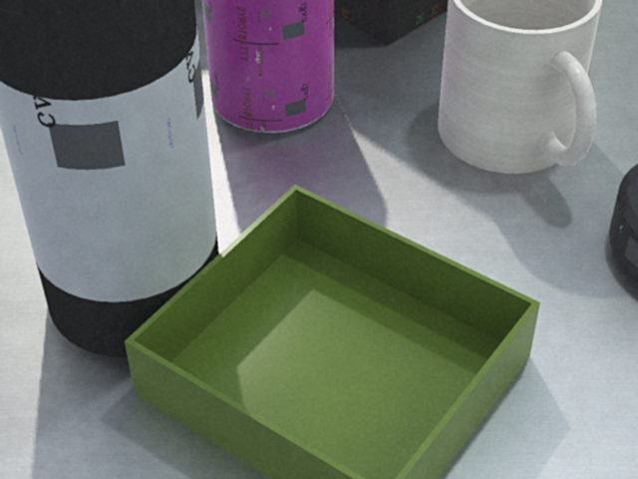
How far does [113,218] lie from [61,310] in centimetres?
7.9

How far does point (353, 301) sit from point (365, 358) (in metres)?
0.037

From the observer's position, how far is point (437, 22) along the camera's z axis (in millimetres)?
744

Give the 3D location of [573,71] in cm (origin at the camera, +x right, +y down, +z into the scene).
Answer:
(12.8, -8.4, 57.1)

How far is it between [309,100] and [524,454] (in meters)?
0.248

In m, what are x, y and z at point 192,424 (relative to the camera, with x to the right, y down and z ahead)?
(-0.057, 0.083, 0.512)

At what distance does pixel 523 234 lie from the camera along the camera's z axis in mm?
604

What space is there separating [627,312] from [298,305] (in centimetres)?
16.3

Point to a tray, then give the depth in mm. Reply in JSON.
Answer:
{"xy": [333, 347], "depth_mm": 545}

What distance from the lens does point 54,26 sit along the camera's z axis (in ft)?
1.355

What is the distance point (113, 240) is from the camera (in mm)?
491

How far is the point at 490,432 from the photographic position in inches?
20.21

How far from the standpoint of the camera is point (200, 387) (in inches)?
19.09

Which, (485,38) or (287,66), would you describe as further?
(287,66)

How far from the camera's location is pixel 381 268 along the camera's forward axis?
1.869ft

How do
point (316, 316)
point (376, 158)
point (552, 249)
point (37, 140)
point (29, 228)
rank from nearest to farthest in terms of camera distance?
point (37, 140), point (29, 228), point (316, 316), point (552, 249), point (376, 158)

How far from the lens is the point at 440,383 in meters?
0.529

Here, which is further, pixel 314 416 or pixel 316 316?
pixel 316 316
